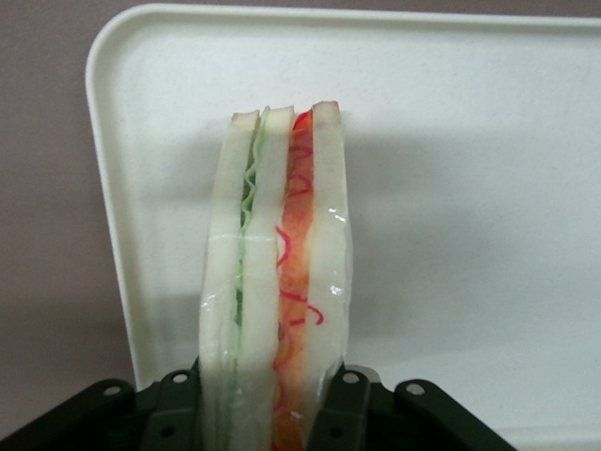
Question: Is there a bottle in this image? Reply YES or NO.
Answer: NO.

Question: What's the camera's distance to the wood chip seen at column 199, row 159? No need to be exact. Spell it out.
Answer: Not found.

